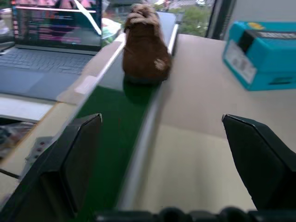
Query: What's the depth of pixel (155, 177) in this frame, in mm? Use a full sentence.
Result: Pixel (155, 177) sits 230 millimetres from the camera.
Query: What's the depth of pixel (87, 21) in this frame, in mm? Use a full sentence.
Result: Pixel (87, 21) sits 543 millimetres from the camera.
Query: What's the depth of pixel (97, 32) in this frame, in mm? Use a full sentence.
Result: Pixel (97, 32) sits 551 millimetres from the camera.
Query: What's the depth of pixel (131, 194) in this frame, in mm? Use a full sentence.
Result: Pixel (131, 194) sits 154 millimetres from the camera.
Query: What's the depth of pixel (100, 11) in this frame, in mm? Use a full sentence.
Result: Pixel (100, 11) sits 531 millimetres from the camera.
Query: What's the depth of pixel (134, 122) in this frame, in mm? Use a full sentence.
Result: Pixel (134, 122) sits 210 millimetres from the camera.
